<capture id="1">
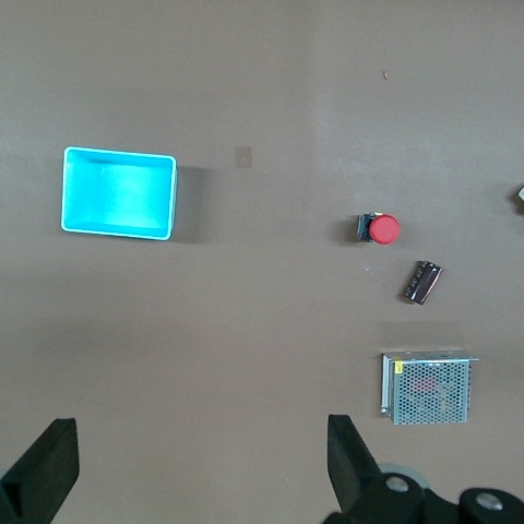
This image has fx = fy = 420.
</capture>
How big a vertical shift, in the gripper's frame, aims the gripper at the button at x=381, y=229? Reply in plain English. It's 3.0in up.
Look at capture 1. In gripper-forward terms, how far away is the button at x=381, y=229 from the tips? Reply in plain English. About 15.2in, forward only.
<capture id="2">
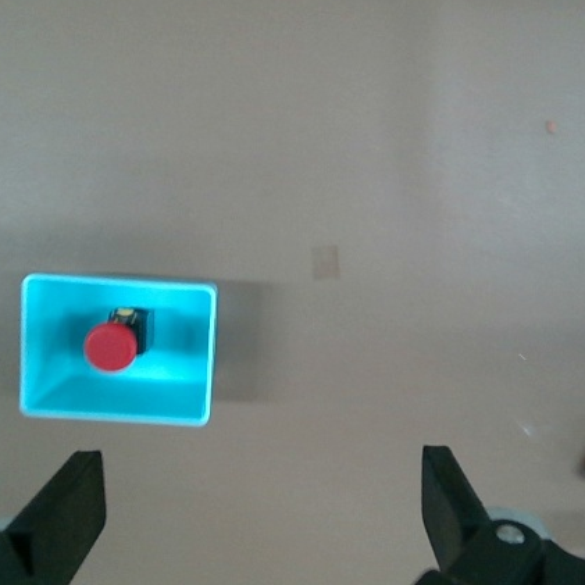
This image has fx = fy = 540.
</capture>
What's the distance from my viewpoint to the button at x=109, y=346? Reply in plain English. The camera is 15.7in from the button at x=109, y=346.
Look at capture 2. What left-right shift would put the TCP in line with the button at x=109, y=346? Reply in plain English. Around 5.2in to the left.
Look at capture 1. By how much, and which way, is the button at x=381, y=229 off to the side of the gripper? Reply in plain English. 8.0in to the right or so.
